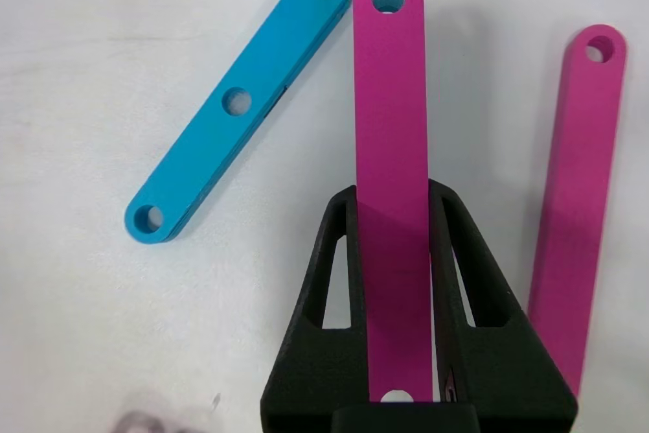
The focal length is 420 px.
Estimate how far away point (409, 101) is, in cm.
11.9
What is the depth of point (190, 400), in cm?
14.9
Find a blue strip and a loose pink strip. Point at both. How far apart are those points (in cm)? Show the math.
Blue strip: pixel (239, 107), depth ≈ 14.9 cm
Loose pink strip: pixel (392, 107), depth ≈ 11.9 cm
Gap in the image plane ≈ 5.2 cm
Depth gap = 14.9 - 11.9 = 3.0 cm
Total distance = sqrt(gap in the image plane^2 + depth gap^2) = sqrt(5.2^2 + 3.0^2) = 6.0 cm
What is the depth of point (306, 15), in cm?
14.4
